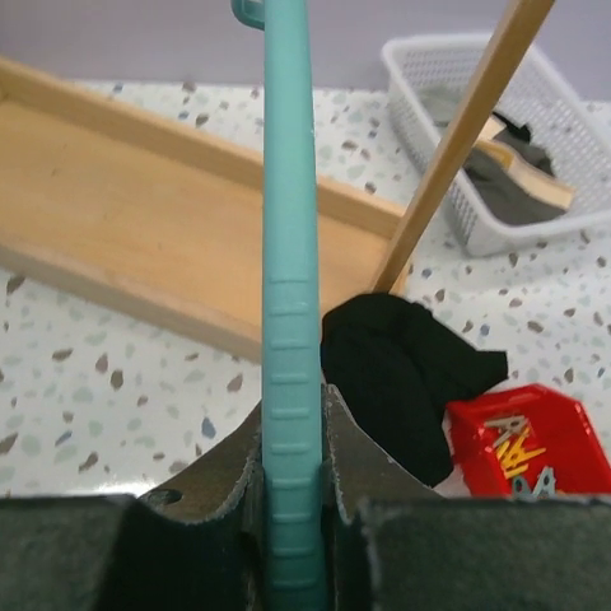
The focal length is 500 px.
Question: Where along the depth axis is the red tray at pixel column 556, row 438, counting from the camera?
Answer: 51.2 cm

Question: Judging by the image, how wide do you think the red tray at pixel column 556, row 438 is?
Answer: 13.5 cm

